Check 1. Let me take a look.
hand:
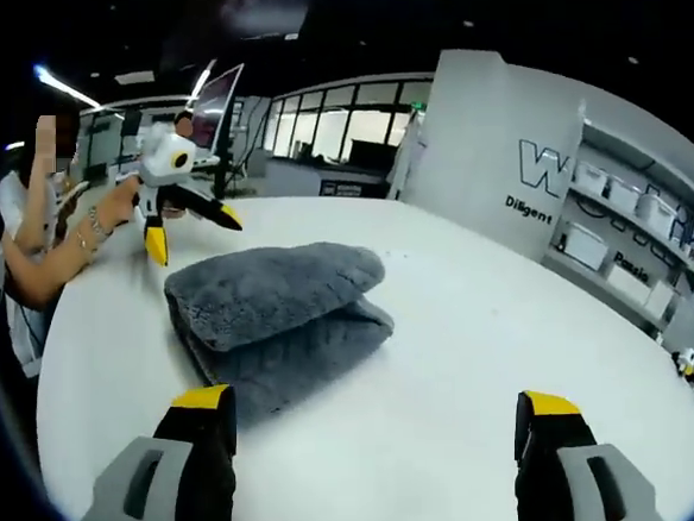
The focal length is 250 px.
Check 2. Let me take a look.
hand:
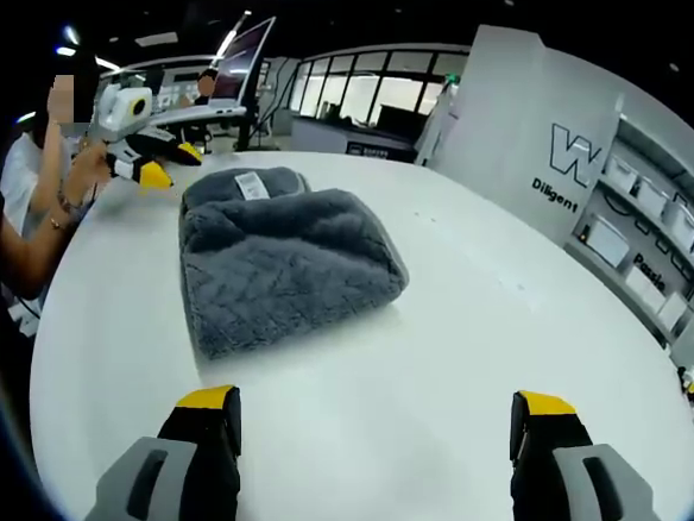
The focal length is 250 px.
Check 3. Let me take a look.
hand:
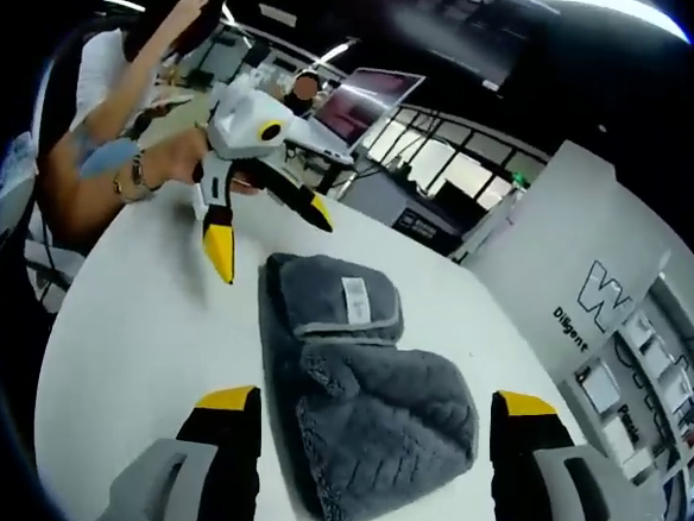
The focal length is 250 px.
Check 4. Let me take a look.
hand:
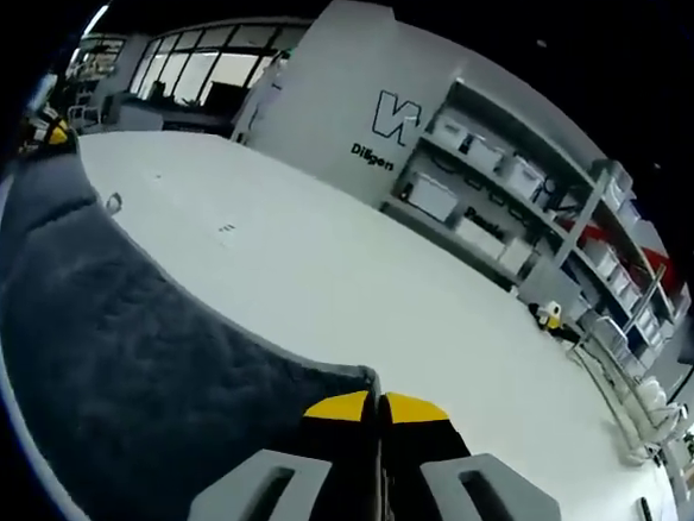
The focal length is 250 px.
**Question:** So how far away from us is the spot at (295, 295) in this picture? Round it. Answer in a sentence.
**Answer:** The spot at (295, 295) sits about 24 cm away.

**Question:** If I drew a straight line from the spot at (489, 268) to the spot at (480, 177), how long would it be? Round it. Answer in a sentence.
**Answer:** I get 90 cm.

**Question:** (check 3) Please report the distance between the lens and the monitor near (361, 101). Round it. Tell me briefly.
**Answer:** Around 52 cm.

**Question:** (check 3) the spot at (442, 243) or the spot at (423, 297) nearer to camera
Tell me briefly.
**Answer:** The spot at (423, 297), I think.

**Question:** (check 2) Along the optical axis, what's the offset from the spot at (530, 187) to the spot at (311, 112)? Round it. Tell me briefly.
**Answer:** Looks like 307 cm.

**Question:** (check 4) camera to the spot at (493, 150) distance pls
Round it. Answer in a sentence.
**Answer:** Its depth is about 160 cm.

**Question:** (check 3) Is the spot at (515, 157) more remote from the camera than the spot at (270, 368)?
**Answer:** Yes

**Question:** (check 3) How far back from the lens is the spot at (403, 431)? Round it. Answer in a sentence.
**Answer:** It's roughly 16 cm from the lens.

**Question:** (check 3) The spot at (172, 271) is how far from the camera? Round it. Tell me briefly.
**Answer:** 21 cm or so.

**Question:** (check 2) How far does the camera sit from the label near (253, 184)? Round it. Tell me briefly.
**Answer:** Approximately 29 cm.

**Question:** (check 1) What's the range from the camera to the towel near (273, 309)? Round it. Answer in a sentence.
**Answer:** The depth is 15 cm.

